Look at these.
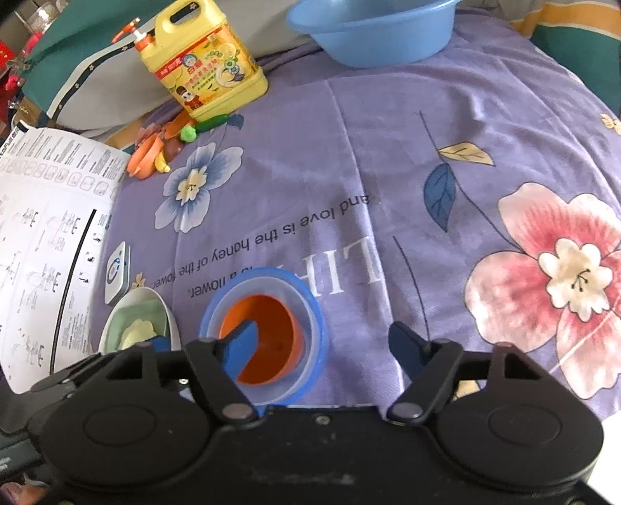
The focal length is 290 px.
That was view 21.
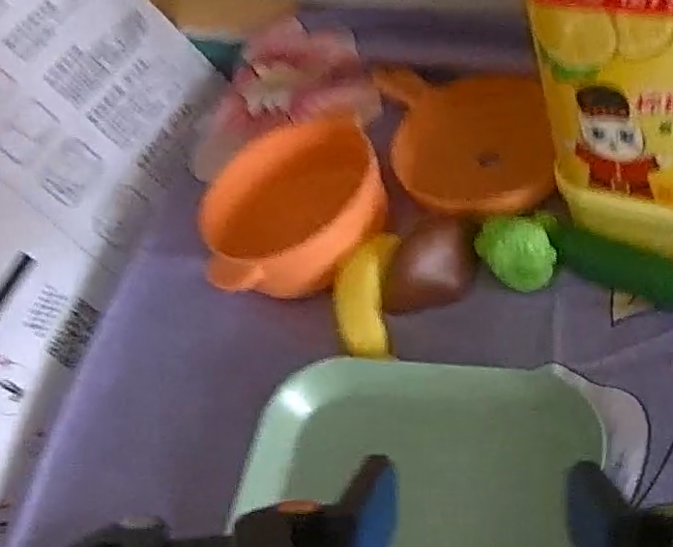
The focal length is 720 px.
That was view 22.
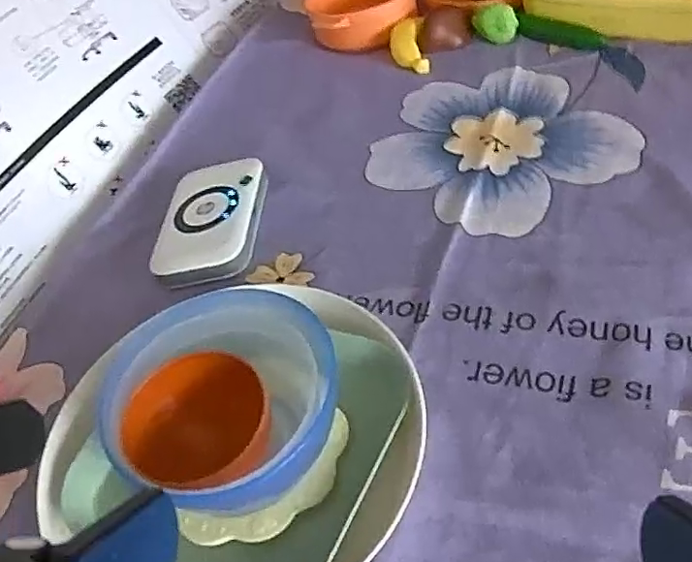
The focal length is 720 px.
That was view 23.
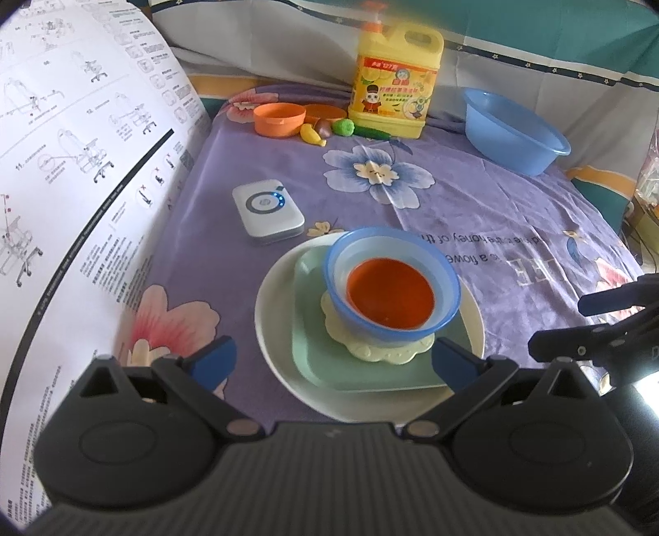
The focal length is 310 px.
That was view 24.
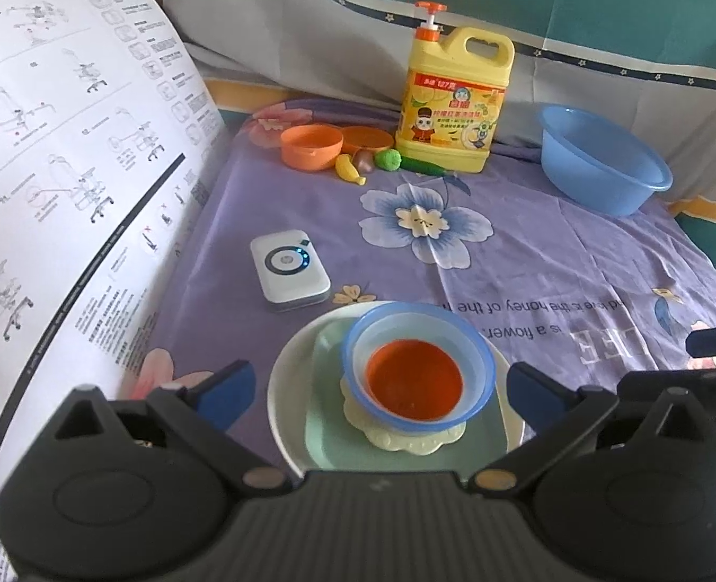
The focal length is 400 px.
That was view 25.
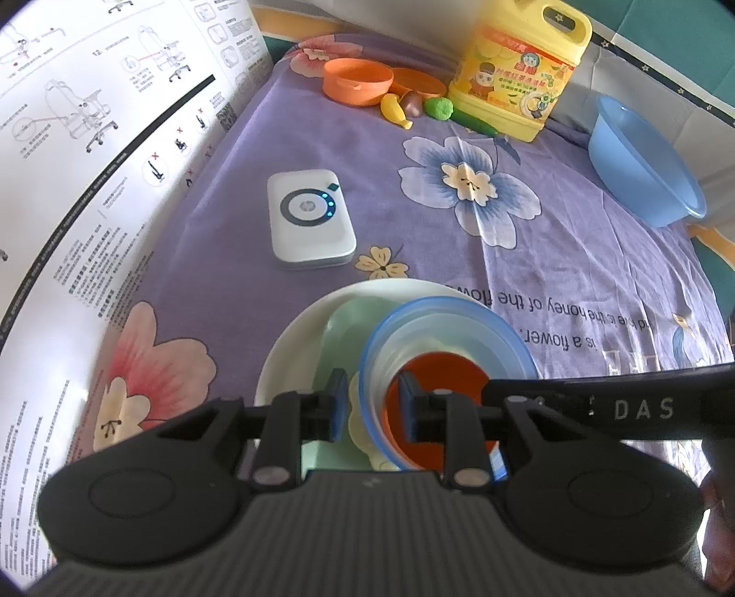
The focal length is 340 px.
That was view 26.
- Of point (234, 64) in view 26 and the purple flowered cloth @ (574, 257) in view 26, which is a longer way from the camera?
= point (234, 64) in view 26
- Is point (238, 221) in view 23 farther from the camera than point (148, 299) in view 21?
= Yes
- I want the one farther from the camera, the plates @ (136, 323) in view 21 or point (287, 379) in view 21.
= plates @ (136, 323) in view 21
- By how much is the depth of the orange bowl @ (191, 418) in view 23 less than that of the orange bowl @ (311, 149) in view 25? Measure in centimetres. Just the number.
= 20.8
